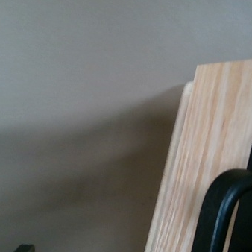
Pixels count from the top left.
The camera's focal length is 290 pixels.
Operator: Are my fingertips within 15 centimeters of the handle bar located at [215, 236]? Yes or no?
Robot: yes
